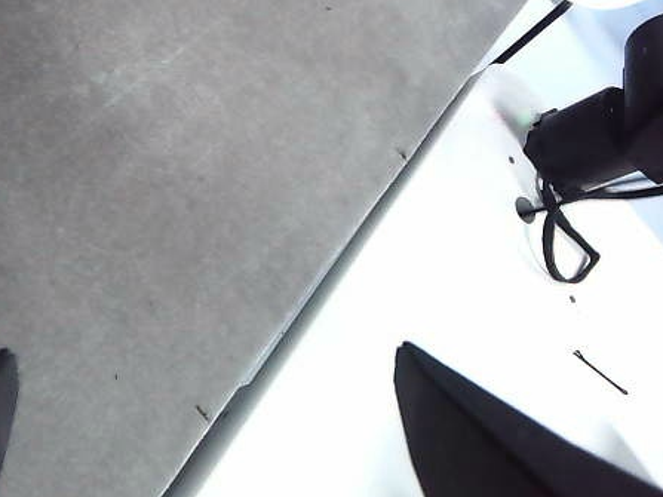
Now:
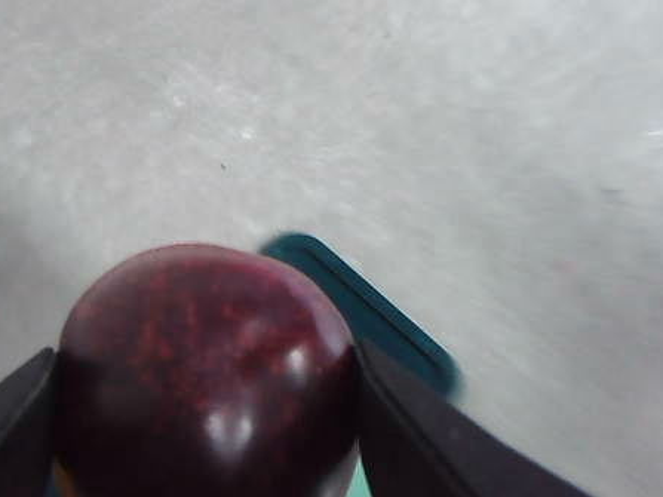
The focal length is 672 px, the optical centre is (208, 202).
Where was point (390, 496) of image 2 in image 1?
on the gripper
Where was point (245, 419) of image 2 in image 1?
out of view
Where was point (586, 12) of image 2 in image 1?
out of view
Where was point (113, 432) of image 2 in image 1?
moved
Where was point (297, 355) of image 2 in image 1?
out of view
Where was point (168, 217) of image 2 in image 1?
out of view
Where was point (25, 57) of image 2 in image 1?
out of view
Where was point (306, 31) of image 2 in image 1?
out of view
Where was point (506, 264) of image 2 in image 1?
out of view
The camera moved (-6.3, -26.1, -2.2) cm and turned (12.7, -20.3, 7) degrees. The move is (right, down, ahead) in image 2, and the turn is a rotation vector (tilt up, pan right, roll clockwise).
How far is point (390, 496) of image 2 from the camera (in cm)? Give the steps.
Match in image 1: it moves with the camera, so can't triangulate
Depth ~ 9.9 cm
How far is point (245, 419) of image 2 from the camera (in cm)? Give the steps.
Match in image 1: out of view, so can't triangulate
Depth ~ 9.8 cm
